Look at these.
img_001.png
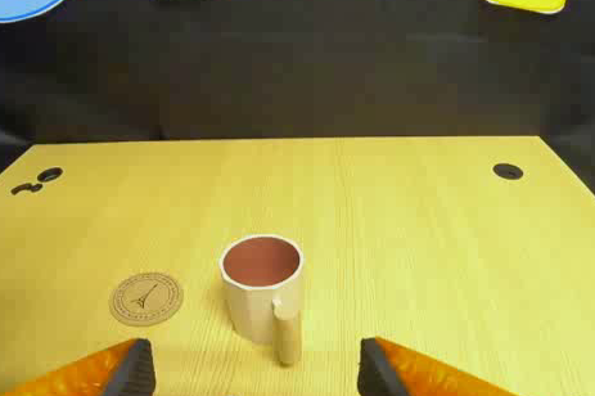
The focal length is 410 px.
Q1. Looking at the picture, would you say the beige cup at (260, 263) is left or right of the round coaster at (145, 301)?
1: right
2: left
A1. 1

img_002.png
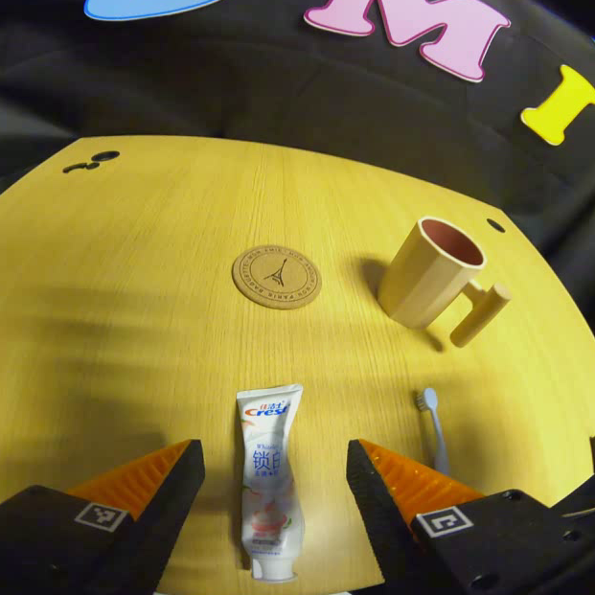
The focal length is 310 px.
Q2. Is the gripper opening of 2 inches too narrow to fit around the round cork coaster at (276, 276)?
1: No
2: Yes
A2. 2

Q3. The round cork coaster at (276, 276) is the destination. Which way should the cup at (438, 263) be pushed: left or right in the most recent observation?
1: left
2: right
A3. 1

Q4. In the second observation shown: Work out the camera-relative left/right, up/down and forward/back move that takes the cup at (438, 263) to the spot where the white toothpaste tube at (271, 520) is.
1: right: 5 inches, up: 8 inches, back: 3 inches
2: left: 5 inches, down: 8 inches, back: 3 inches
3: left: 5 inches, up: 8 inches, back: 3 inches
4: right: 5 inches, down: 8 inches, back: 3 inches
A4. 2

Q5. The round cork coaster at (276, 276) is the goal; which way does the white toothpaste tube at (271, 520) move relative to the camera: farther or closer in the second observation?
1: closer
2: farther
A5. 2

